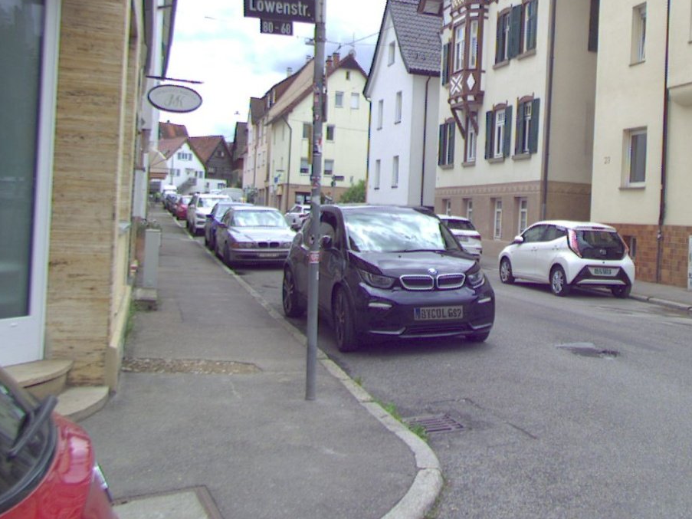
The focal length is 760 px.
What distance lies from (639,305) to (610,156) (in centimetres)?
681

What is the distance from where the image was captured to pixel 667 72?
1656 cm

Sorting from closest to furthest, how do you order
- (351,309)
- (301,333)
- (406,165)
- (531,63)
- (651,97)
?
(351,309)
(301,333)
(651,97)
(531,63)
(406,165)

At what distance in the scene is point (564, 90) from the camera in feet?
74.1

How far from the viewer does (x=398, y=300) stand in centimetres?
794

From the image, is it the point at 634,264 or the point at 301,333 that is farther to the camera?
the point at 634,264

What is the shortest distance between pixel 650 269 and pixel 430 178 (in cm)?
1799

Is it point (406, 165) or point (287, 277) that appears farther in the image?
point (406, 165)

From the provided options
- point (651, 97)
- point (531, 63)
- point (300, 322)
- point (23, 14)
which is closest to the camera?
point (23, 14)

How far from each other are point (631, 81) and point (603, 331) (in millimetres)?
10759

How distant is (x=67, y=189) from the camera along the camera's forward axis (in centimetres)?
569

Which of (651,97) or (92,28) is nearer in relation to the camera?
(92,28)

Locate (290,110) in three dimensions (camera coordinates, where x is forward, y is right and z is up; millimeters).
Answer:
(66399, -4711, 12526)

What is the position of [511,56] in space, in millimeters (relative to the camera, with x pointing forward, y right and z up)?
(24711, 5556, 6553)

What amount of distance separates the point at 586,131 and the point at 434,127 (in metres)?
12.2

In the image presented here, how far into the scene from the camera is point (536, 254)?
1546cm

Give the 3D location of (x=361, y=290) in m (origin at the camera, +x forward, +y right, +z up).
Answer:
(8.08, 0.18, -0.31)

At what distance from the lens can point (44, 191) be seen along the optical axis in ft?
18.5

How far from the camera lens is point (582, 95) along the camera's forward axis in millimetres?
22756

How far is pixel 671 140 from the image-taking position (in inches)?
653

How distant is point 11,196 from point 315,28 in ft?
7.95

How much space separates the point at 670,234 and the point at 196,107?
1059cm

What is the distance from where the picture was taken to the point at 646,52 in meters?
17.6
